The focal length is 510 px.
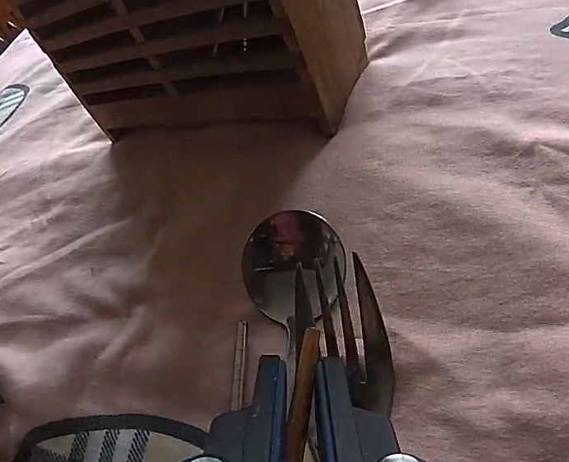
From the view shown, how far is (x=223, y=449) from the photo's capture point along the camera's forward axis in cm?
8.7

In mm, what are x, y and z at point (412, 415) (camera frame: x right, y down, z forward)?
(33, 48, 122)

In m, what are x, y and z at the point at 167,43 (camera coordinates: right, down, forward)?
(-0.049, -0.079, 0.199)

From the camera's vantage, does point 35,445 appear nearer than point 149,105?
Yes

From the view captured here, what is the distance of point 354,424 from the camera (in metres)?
0.092

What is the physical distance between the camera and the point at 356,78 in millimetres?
223

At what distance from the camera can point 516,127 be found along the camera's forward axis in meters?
0.171

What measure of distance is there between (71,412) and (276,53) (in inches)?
6.01

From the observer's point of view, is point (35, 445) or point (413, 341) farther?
point (35, 445)

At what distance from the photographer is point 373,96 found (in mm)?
213

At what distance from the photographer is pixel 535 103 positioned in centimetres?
17.6

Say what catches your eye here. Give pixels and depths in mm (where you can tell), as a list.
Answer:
- wooden chopstick (303, 375)
- spoon (287, 260): 153 mm
- wooden holder (194, 6): 178 mm

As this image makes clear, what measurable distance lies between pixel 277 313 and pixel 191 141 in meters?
0.114

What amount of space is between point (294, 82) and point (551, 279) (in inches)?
4.78

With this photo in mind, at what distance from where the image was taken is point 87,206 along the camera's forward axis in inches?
9.31

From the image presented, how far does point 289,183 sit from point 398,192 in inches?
1.75

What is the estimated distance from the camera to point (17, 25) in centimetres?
119.7

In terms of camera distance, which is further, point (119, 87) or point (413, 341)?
point (119, 87)
